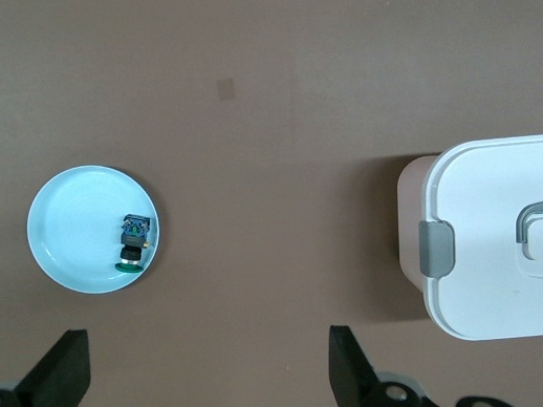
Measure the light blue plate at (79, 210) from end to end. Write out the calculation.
Real span ≈ 18.4 cm
Opposite edges: (27, 229), (158, 229)
Span in pixels = 158 - 27 = 131 px
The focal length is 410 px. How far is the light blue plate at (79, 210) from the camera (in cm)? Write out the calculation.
Depth = focal length × real span / span in pixels = 410 × 18.4 / 131 = 57.6 cm
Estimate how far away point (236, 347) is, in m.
0.62
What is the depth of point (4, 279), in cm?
59.3
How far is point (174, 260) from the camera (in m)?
0.60
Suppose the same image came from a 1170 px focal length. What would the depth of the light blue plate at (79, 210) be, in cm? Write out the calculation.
Depth = focal length × real span / span in pixels = 1170 × 18.4 / 131 = 164.3 cm
